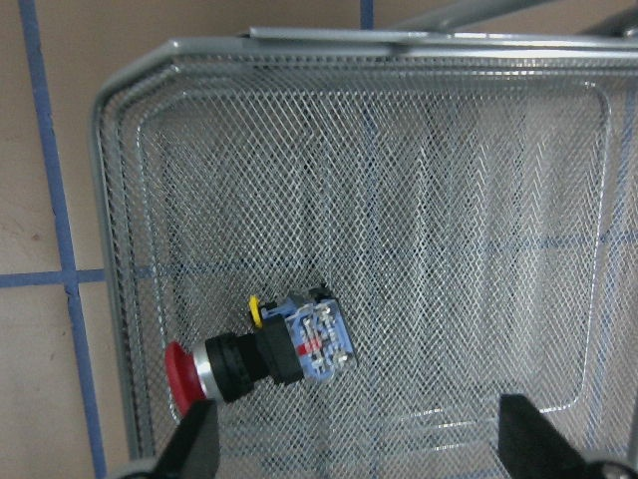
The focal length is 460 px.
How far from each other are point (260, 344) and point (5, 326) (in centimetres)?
24.8

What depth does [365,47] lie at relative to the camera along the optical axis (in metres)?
0.177

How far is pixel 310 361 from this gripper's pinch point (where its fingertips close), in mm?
71

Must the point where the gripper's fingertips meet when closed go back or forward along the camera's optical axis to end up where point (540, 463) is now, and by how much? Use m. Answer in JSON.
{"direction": "back", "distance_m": 0.043}

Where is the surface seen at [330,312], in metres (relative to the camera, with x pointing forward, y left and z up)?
(0.227, -0.005, -0.036)

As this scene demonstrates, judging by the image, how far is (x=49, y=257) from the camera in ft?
1.132

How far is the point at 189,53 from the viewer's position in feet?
0.534

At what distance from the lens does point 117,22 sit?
0.318 meters

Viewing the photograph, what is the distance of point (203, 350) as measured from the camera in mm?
220

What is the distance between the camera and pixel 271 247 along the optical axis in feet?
1.117

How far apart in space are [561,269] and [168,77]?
32.2 cm

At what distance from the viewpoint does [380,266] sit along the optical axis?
33.5 centimetres

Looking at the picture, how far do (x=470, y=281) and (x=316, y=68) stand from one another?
22.6cm

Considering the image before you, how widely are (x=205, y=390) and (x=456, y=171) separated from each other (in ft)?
0.740

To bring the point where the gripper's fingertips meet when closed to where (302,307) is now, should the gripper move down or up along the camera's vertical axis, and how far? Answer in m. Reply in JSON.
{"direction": "up", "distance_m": 0.025}

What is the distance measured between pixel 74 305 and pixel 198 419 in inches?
10.84

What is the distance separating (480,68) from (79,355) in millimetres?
350

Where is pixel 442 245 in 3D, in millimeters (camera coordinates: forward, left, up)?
(342, -89, -5)

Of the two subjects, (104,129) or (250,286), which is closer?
(104,129)

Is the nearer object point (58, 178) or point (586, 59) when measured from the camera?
point (586, 59)

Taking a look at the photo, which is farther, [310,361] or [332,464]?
[332,464]

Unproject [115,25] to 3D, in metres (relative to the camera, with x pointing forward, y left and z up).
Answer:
(0.318, 0.142, 0.147)

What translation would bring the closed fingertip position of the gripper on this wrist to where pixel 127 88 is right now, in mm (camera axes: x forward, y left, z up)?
(21, 88, 117)

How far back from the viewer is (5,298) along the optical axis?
13.63 inches

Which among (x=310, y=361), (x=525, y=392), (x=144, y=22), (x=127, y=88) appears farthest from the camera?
(x=525, y=392)

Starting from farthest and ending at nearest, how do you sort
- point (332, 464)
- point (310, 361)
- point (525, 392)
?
point (525, 392), point (332, 464), point (310, 361)

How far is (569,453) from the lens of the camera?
11.0cm
